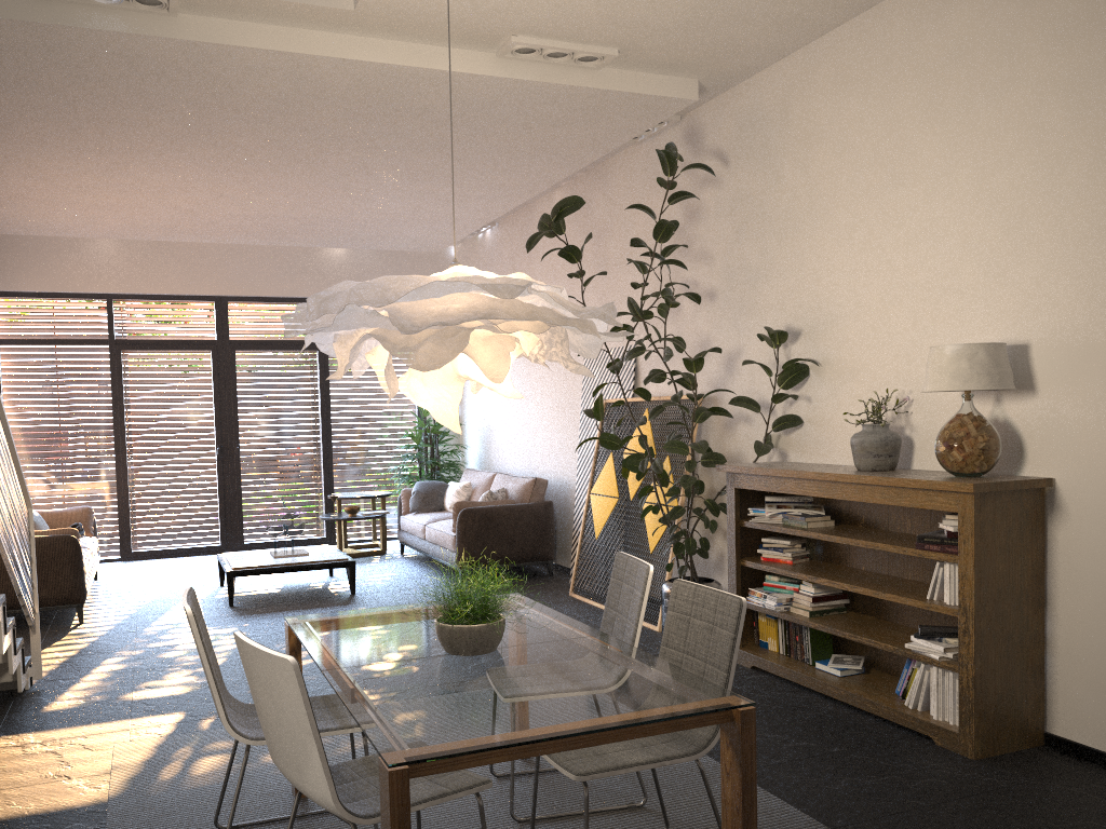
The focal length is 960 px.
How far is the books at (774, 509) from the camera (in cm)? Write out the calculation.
Endpoints: (748, 512), (795, 506)
Physical size ≈ 27.1 cm
Apparent size = sqrt((795 - 748)^2 + (512 - 506)^2) = 47 px
Depth = focal length * physical size / apparent size = 960 * 27.1 / 47 = 553.5 cm
